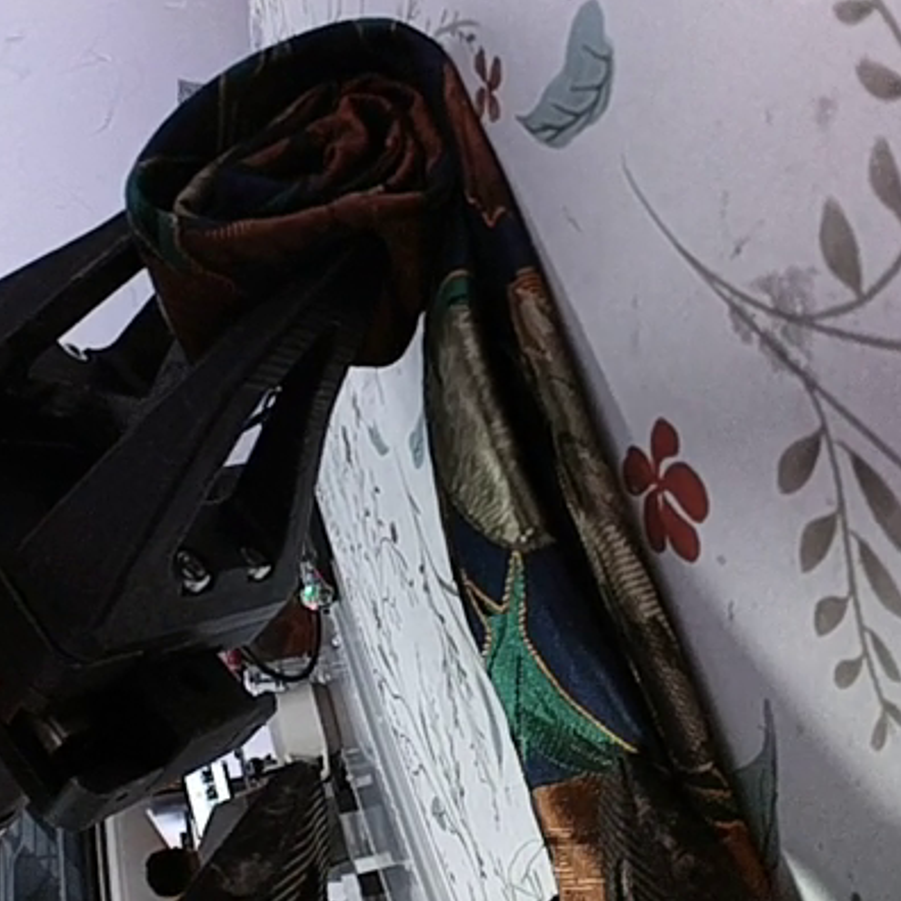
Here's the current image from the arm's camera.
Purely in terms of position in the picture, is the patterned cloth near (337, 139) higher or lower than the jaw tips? Higher
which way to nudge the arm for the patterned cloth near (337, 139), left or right Left
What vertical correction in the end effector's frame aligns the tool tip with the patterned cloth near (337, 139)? 7 centimeters up
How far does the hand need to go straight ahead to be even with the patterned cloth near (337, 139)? Approximately 7 centimeters
